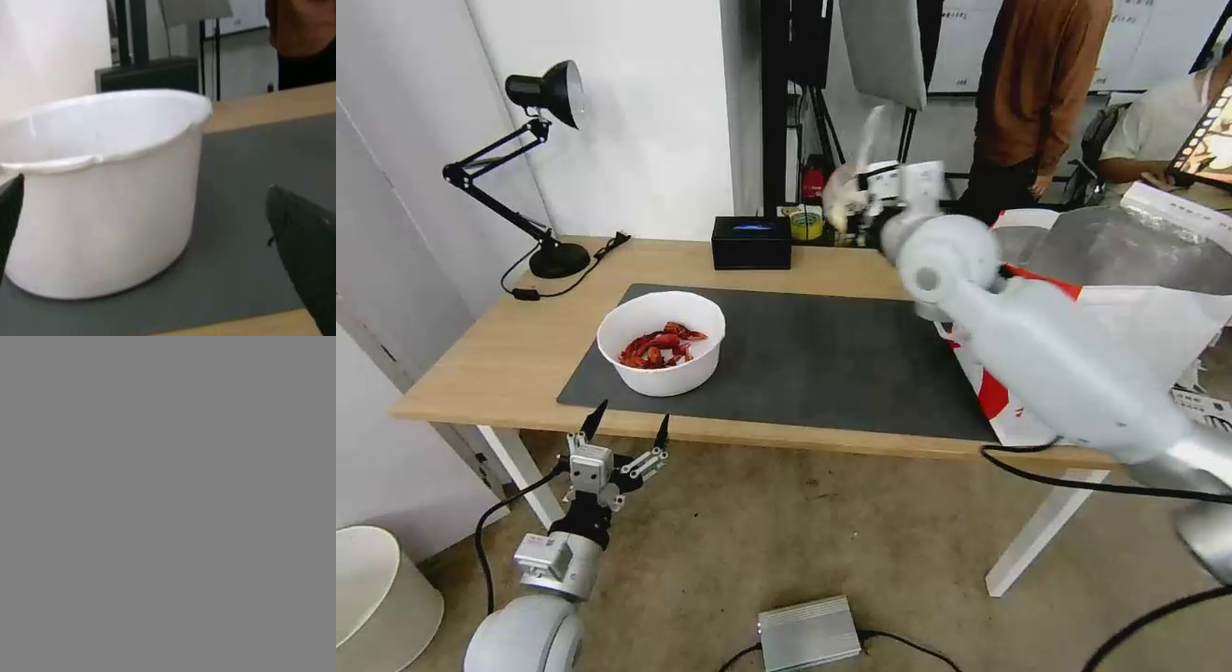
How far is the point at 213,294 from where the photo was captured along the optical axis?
25.9 centimetres

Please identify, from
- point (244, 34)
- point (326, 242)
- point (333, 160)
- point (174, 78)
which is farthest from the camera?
point (244, 34)

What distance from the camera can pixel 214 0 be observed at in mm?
1850

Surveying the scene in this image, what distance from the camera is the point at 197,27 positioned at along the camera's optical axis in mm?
2862

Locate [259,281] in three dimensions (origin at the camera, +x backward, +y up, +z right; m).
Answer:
(-0.269, -0.066, 0.069)

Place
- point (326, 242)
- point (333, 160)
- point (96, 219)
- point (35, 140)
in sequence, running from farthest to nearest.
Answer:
point (333, 160)
point (35, 140)
point (96, 219)
point (326, 242)

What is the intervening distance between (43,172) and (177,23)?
200.6 cm

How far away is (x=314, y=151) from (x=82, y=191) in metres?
0.37

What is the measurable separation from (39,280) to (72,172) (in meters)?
0.08

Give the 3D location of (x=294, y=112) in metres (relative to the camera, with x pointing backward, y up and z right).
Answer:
(-0.684, 0.078, 0.236)

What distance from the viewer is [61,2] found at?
29.32 inches

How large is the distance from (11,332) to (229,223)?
215mm

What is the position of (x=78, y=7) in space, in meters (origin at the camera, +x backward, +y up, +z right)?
(-0.755, 0.273, -0.204)

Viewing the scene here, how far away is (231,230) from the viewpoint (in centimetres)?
33.3

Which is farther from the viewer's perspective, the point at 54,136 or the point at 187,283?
the point at 54,136

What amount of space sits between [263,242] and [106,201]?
0.518ft

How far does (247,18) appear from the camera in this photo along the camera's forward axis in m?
2.92

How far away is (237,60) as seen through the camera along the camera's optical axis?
3.16 metres

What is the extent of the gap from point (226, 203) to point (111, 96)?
16.5 cm

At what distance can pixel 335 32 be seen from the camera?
167.6cm

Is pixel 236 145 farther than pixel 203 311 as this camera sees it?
Yes

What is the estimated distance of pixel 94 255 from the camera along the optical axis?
9.29 inches

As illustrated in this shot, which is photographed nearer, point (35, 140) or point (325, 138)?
point (35, 140)
